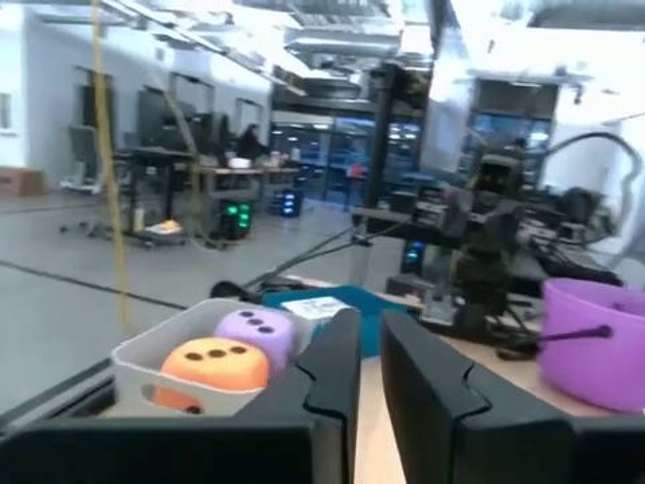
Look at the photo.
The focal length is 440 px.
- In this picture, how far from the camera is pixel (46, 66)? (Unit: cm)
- 511.7 cm
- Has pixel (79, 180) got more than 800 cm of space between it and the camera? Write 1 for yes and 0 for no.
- 0
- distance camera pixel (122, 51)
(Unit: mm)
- 5098 mm
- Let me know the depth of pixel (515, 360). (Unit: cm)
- 66.5 cm
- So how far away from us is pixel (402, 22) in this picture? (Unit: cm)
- 520.9 cm
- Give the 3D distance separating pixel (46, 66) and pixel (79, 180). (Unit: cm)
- 151.5 cm
